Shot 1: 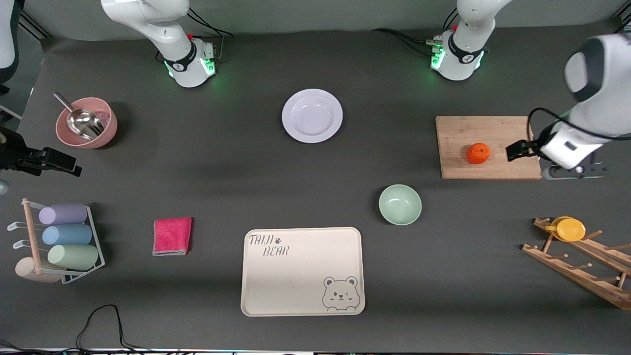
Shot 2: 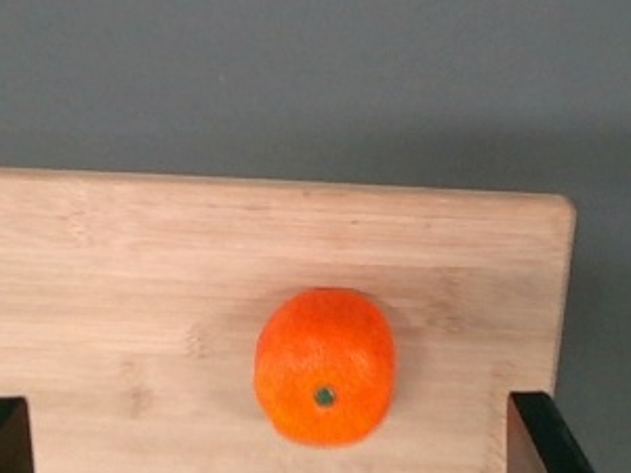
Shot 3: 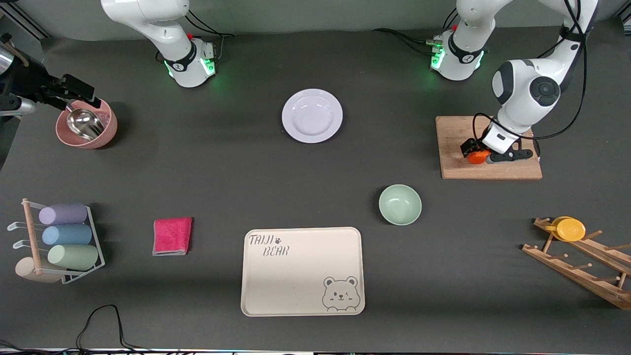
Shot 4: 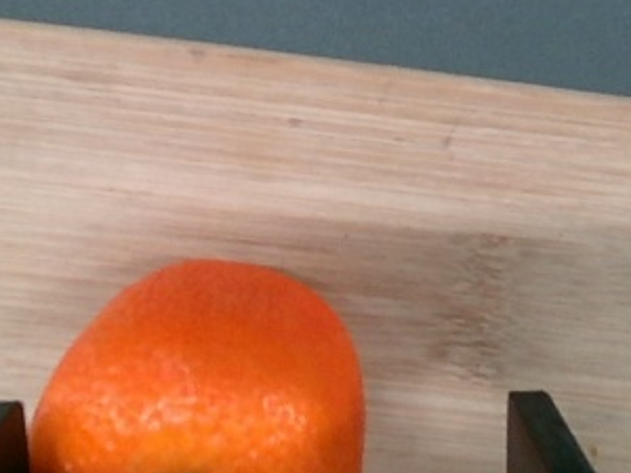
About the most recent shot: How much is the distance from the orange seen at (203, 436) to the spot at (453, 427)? Roughly 8.5 cm.
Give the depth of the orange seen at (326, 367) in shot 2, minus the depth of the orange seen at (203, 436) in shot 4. 22.5 cm.
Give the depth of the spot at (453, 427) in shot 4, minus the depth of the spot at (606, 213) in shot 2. -19.6 cm.
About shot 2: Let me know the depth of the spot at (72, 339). Roughly 42.8 cm.
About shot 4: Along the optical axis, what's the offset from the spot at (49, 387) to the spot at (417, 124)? Roughly 3.2 cm.
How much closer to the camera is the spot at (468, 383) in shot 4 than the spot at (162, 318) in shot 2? 21.7 cm.
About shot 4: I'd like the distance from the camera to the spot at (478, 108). Roughly 18.7 cm.
